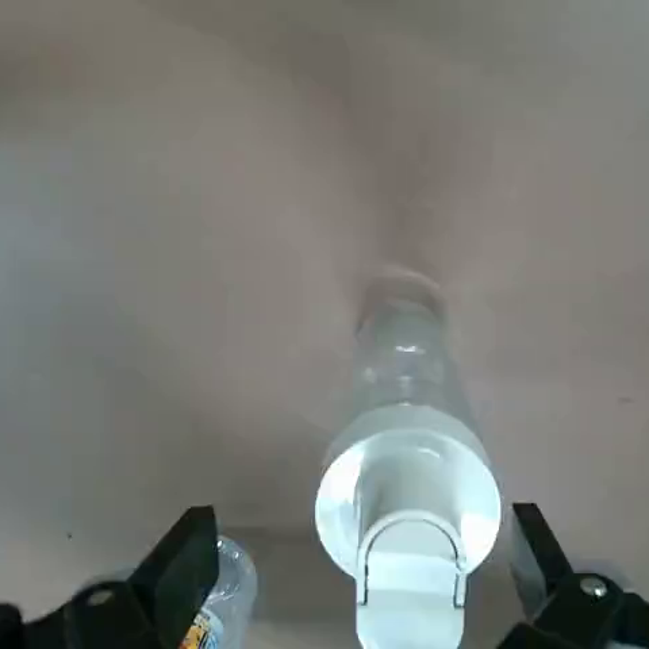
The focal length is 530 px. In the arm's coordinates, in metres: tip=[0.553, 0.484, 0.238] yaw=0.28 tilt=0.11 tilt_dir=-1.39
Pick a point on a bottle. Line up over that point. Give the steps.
Bottle: at (221, 622)
Where the gripper would land: (369, 510)
Offset right in the image ≈ -0.129 m
Offset up in the image ≈ -0.212 m
Image right, in the arm's axes = (cos(yaw), sin(yaw)) = (cos(0.28), sin(0.28)) = (0.961, 0.276)
Image up, in the arm's axes = (-sin(yaw), cos(yaw)) = (-0.276, 0.961)
Move = offset right × image right + offset up × image up = -0.129 × (0.961, 0.276) + (-0.212) × (-0.276, 0.961) = (-0.065, -0.239) m
Target = tip + move = (0.553, 0.484) + (-0.065, -0.239) = (0.488, 0.245) m
Distance to move = √((-0.065)² + (-0.239)²) = 0.248 m
Already lined up (within 0.02 m)? 0.248 ≥ 0.02, so no
